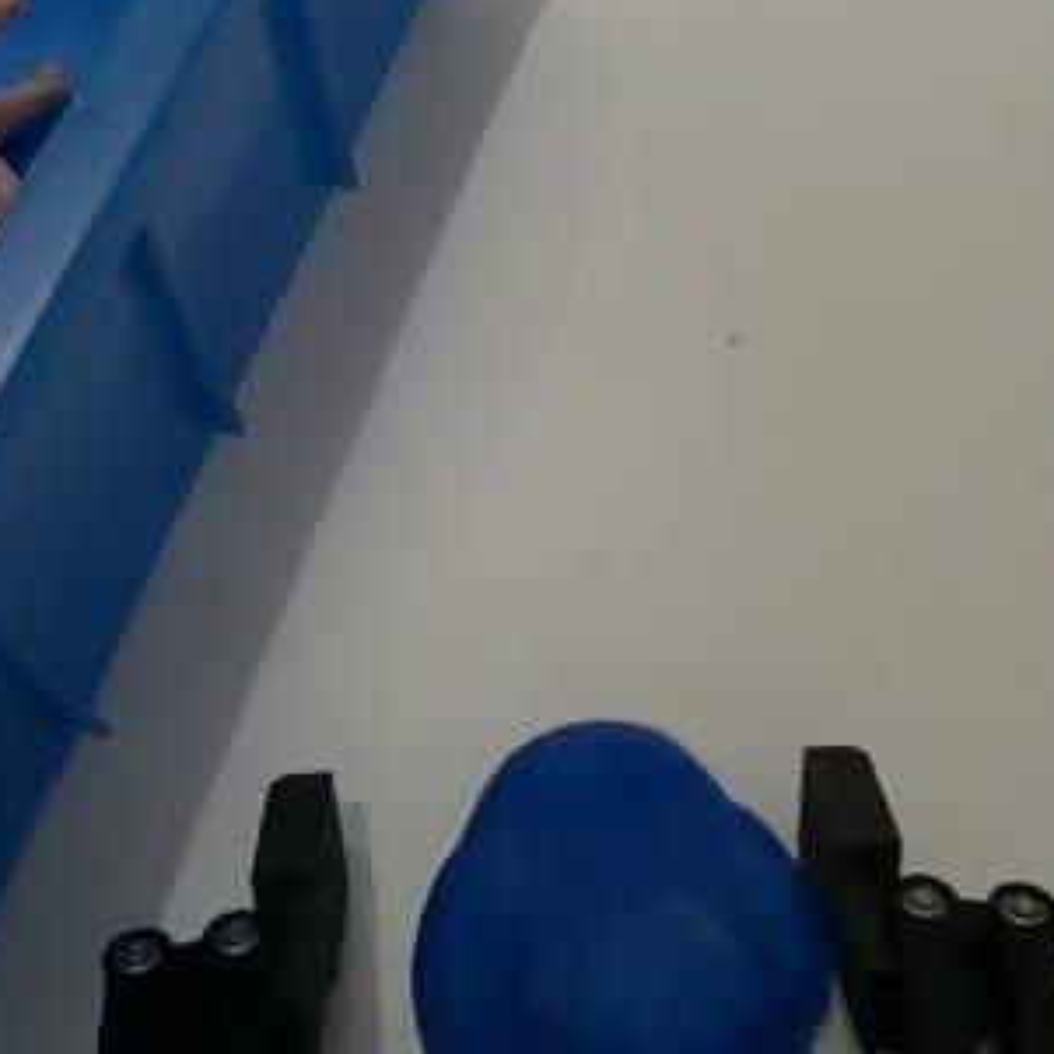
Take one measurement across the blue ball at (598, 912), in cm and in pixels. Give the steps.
Physical size: about 4.5 cm
Endpoints: (421, 915), (816, 910)
Apparent size = sqrt((816 - 421)^2 + (915 - 910)^2) = 395 px
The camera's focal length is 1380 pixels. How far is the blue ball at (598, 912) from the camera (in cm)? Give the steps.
Distance = focal length * physical size / apparent size = 1380 * 4.5 / 395 = 15.7 cm
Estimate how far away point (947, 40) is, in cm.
23.8
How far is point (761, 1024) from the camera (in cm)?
14.5
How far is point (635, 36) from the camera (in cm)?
23.9
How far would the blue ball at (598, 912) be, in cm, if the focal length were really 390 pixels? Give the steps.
Distance = focal length * physical size / apparent size = 390 * 4.5 / 395 = 4.4 cm
